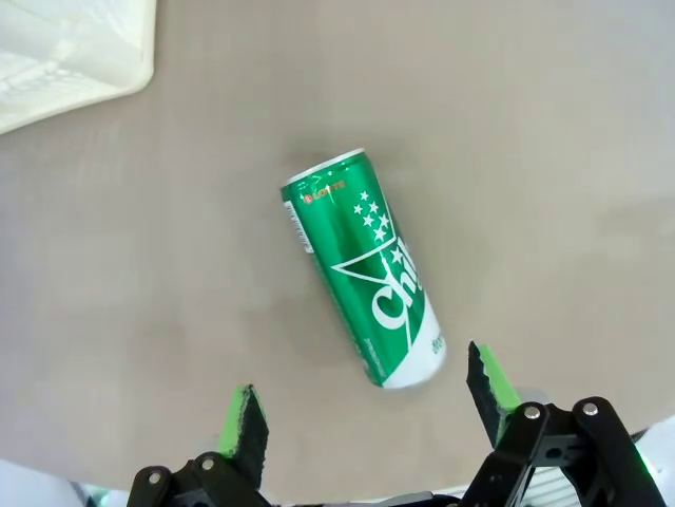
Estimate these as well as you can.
Check whether the can measures more than 8 centimetres from side to side. Write 1 for yes and 0 for no. 0
Give the depth of the can relative to the camera. Give it in cm. Roughly is fine. Don't use digits. Nineteen centimetres.
